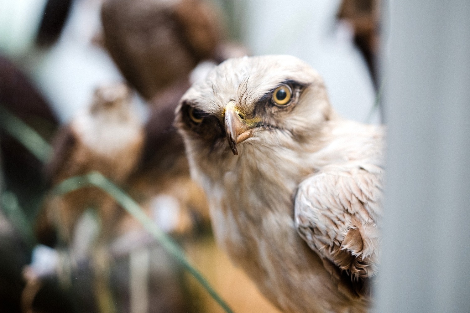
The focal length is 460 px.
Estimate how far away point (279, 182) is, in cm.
37.2
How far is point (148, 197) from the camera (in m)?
0.526
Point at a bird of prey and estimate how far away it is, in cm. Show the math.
Pixel: (95, 152)
Edges: (62, 236), (124, 84)
Size in pixels = √((124 - 62)² + (236 - 84)²) = 164 px
Actual size ≈ 20.0 cm
Distance = focal length × actual size / size in pixels = 460 × 20.0 / 164 = 56.1 cm
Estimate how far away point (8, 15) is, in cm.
57.8
